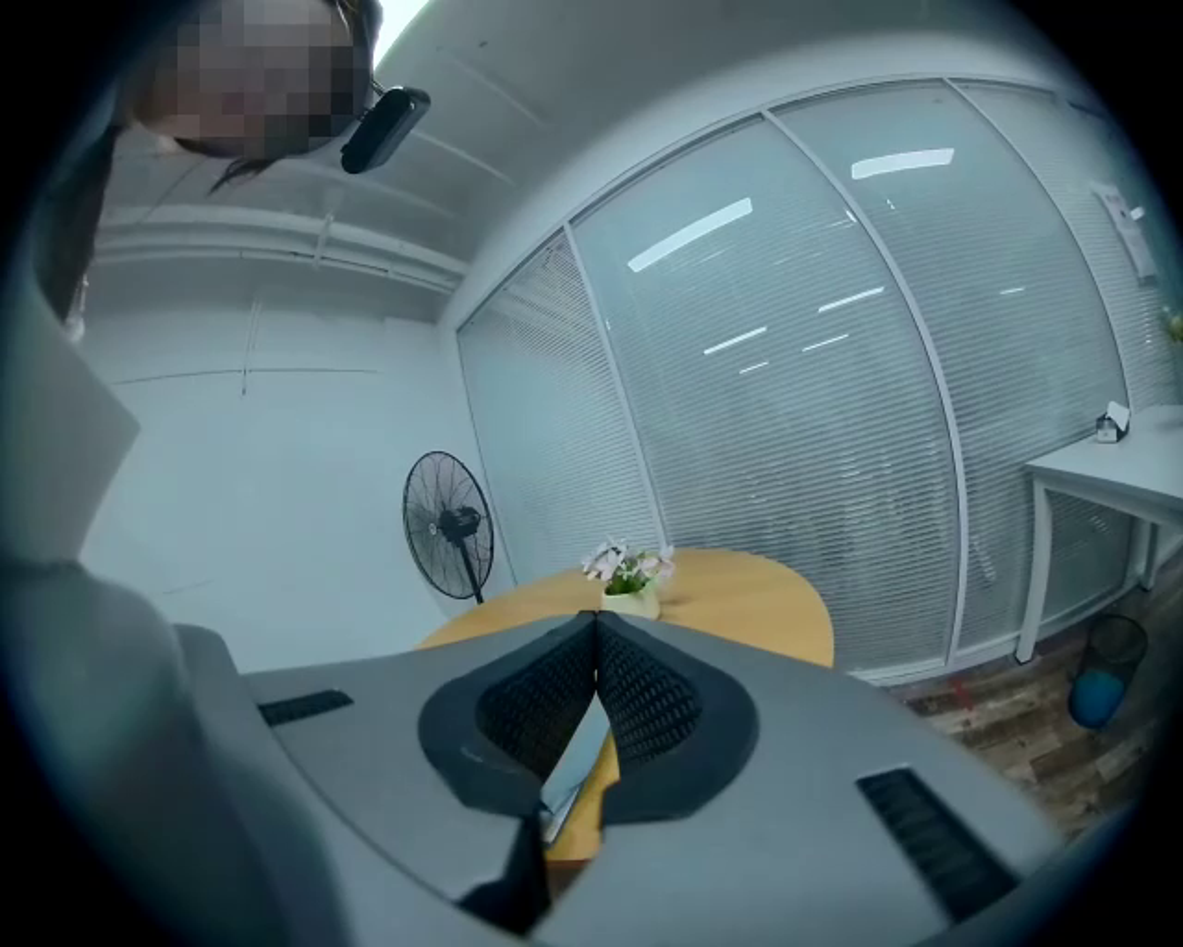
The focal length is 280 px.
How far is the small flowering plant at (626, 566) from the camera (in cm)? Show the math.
Actual span ≈ 19.4 cm
Opposite edges: (583, 566), (673, 566)
Span in the image = 673 - 583 = 90 px
Distance = focal length * actual span / span in the image = 280 * 19.4 / 90 = 60.4 cm
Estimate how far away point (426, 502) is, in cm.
131.5
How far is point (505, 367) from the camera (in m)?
1.495
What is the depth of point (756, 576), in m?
0.592
